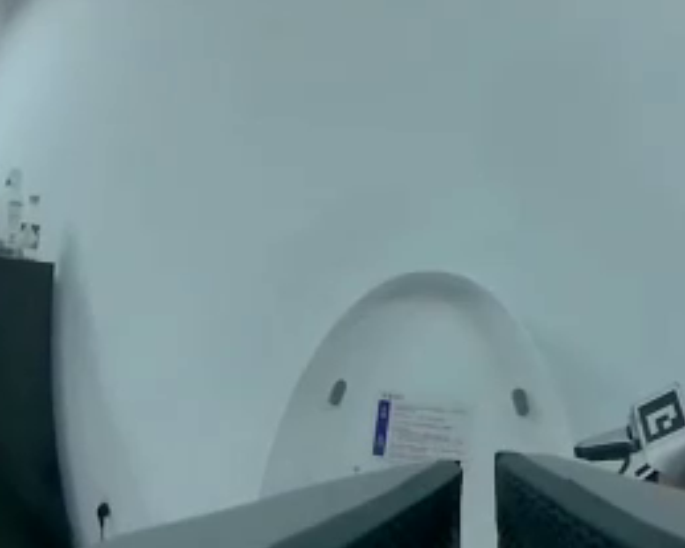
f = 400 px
Need depth of the surface at column 456, row 287 from the camera. (in metres)
Answer: 0.549 meters
I want the depth gap: how far behind the surface at column 591, row 215 is the surface at column 170, row 451? (in metres)
Answer: 0.390 meters
Please compute the straight-line distance between the surface at column 591, row 215 and the surface at column 665, row 374. (in metres)
Answer: 0.270 meters
I want to know how far the surface at column 120, row 281 is from the camera. (in metres)
Answer: 1.015 meters
